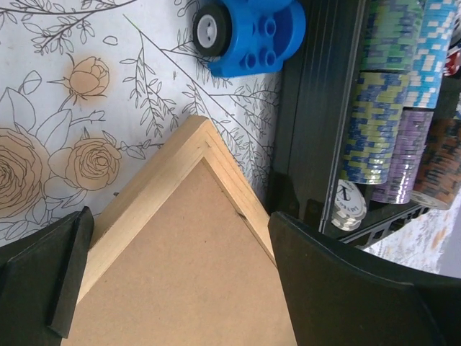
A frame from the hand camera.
Say whether the board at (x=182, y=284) is less than 3 centimetres from the pincer tips. Answer yes or no.

No.

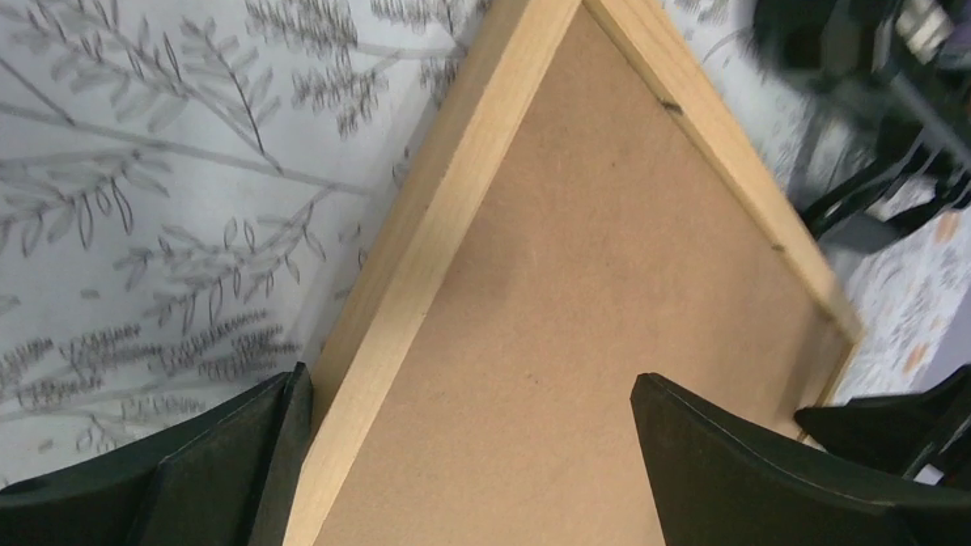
Say whether the brown backing sheet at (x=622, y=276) is less than 5.2 centimetres from the pincer tips. Answer yes or no.

No.

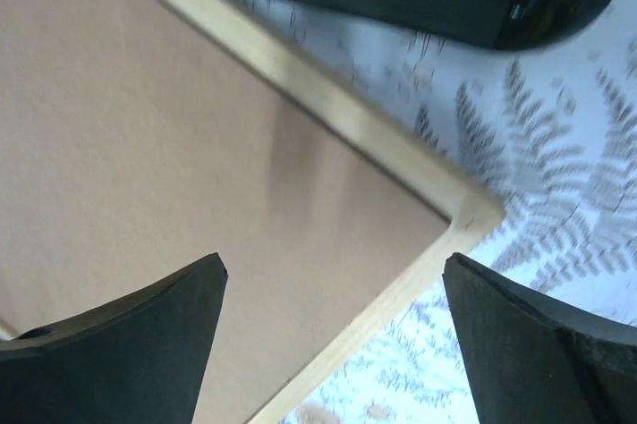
Say whether the brown backing sheet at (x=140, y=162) is less than 23 centimetres from the pincer tips. Answer yes or no.

Yes.

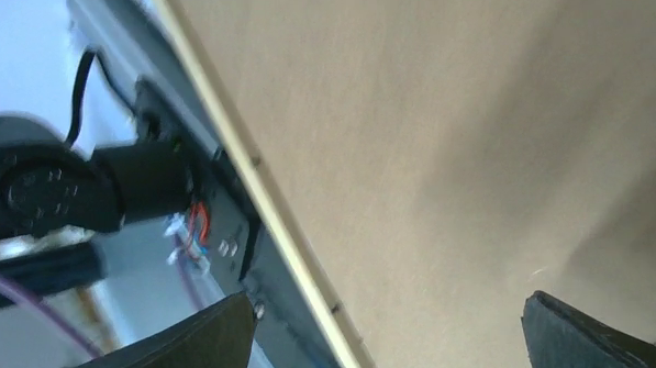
Say whether the brown backing sheet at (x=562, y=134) is less than 10 centimetres from the pincer tips. Answer yes or no.

Yes.

